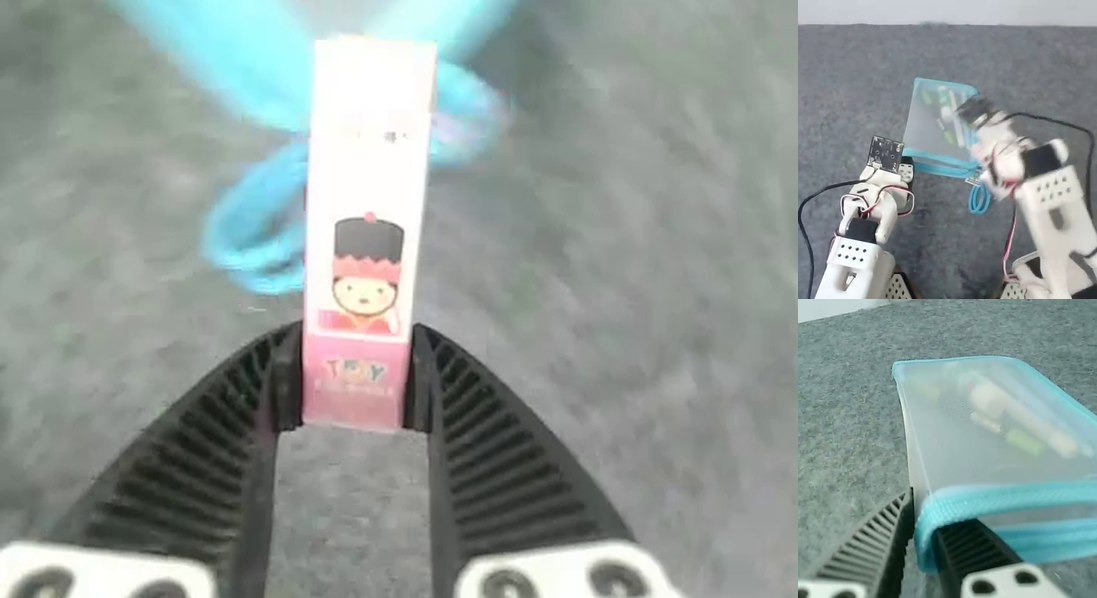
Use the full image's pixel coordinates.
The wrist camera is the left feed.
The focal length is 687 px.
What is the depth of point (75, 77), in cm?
20.3
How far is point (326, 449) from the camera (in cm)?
23.6
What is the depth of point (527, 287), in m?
0.233
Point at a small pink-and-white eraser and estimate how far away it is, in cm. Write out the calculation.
Position in the image: (369, 206)
Endpoints: (352, 427), (376, 39)
Span in the image = √((376 − 352)² + (427 − 39)²) = 389 px
Physical span ≈ 6.7 cm
Distance from the camera = focal length × physical span / span in the image = 687 × 6.7 / 389 = 11.8 cm
